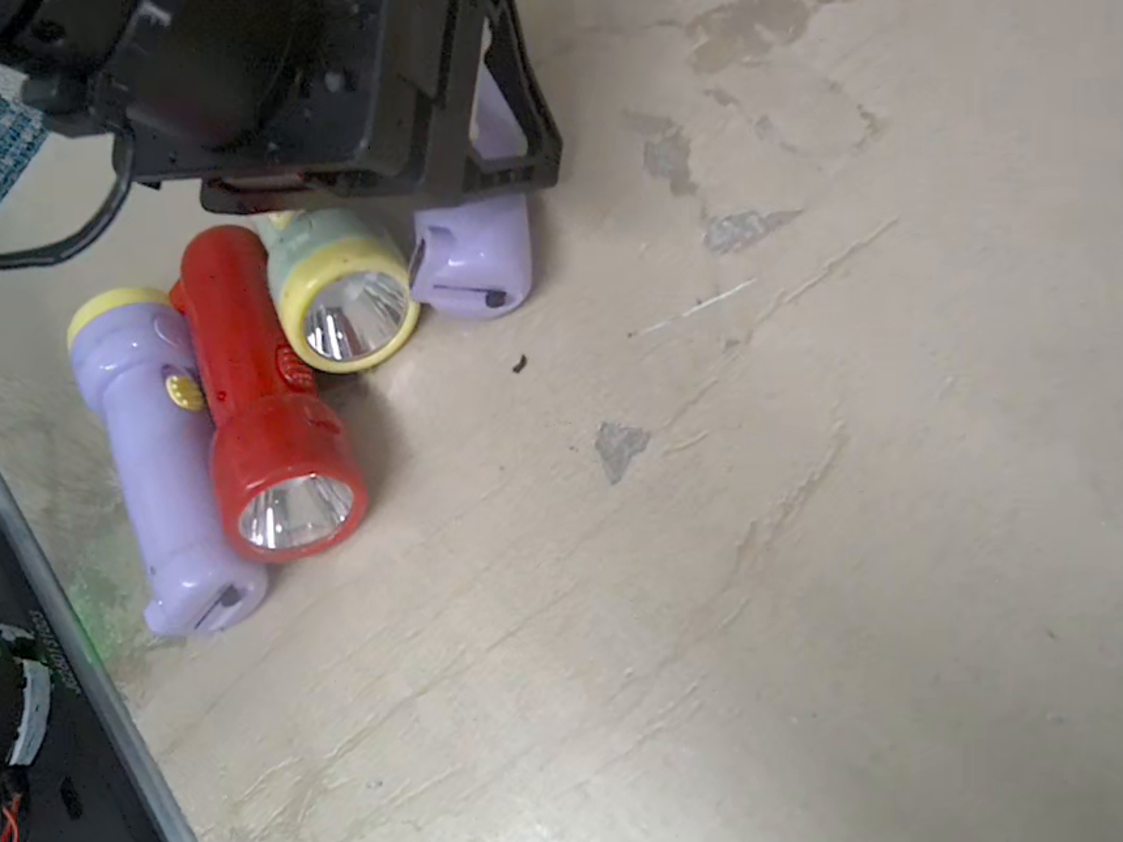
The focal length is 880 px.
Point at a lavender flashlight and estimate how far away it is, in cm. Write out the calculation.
Position in the image: (130, 335)
Endpoints: (118, 289), (216, 631)
Span in pixels = sqrt((216 - 118)^2 + (631 - 289)^2) = 356 px
Physical span ≈ 12.5 cm
Depth = focal length * physical span / span in pixels = 880 * 12.5 / 356 = 30.9 cm
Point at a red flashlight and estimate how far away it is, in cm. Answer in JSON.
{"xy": [286, 476], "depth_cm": 27.0}
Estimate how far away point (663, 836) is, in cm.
22.3
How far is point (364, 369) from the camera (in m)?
0.315
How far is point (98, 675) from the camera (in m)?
0.329
